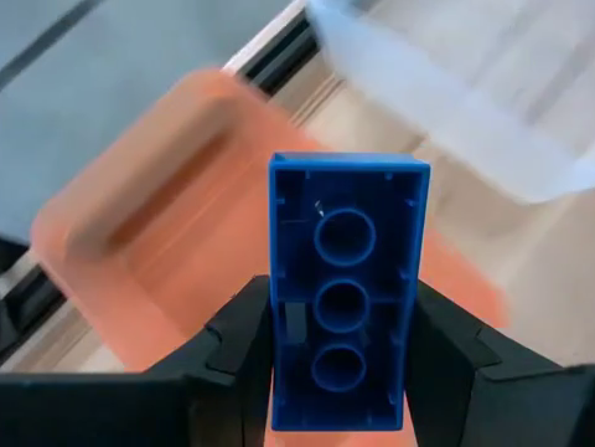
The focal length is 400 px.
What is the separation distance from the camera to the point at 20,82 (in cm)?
136.8

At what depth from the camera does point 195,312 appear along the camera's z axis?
0.234 metres

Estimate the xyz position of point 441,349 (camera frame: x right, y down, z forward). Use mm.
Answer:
(26, 23, 72)

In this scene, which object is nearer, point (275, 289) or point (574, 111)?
point (275, 289)

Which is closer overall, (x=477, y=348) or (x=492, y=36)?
(x=477, y=348)

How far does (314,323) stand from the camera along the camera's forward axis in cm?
9.0

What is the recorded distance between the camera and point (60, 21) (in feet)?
4.635

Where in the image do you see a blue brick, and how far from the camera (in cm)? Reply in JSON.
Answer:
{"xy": [347, 324], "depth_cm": 8.6}

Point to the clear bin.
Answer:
(493,112)

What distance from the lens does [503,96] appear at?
251 millimetres

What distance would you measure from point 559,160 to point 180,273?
0.205 metres

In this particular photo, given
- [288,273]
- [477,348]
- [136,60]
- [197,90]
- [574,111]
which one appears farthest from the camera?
[136,60]

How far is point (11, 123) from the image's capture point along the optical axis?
1319 mm

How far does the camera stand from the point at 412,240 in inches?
3.27

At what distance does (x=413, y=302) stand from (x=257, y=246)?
0.163 metres

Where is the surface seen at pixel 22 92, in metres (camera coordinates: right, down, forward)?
(-0.932, -0.444, 1.353)

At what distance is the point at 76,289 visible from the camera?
190 millimetres

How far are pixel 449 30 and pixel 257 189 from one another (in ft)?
0.549

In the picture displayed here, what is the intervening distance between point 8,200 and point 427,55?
1.389 m
